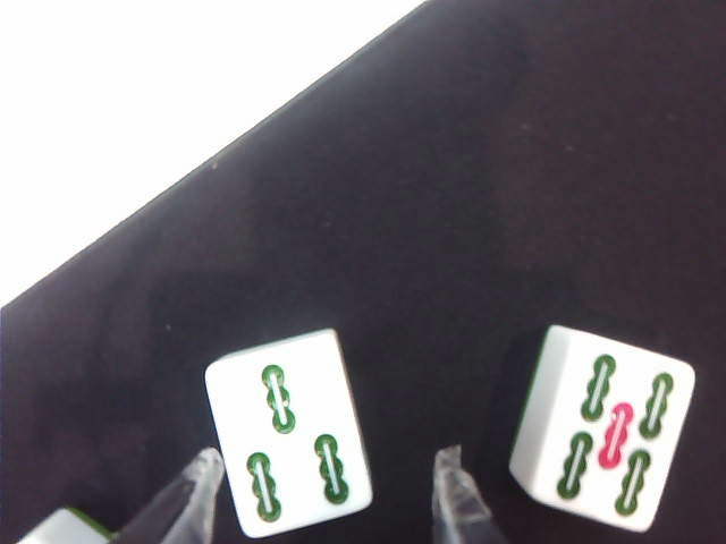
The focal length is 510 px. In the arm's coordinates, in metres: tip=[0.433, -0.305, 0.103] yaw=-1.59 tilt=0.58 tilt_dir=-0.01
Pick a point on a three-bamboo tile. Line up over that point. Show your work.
Three-bamboo tile: pixel (288, 430)
Where the gripper would land: (334, 438)
Error right in the image ≈ -0.011 m
Error up in the image ≈ 0.002 m
Image right, in the arm's axes = (cos(yaw), sin(yaw)) = (cos(-1.59), sin(-1.59)) = (-0.019, -1.000)
Image up, in the arm's axes = (-sin(yaw), cos(yaw)) = (1.000, -0.019)
Move = error right × image right + error up × image up = -0.011 × (-0.019, -1.000) + 0.002 × (1.000, -0.019) = (0.002, 0.011) m
New position = tip + move = (0.433, -0.305) + (0.002, 0.011) = (0.435, -0.294) m
Length of the move = √(0.002² + 0.011²) = 0.011 m
Lined up before moving (within 0.02 m)? 0.011 < 0.02, so yes
